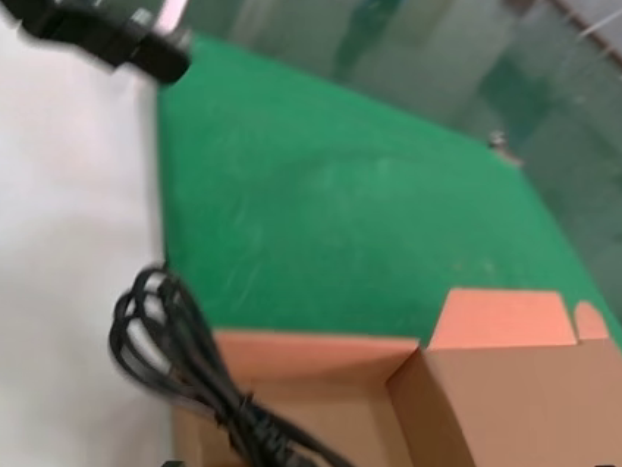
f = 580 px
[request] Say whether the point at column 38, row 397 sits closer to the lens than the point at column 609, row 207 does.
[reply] Yes
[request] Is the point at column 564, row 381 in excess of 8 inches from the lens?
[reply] Yes
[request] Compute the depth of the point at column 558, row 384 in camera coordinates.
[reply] 17.8 inches
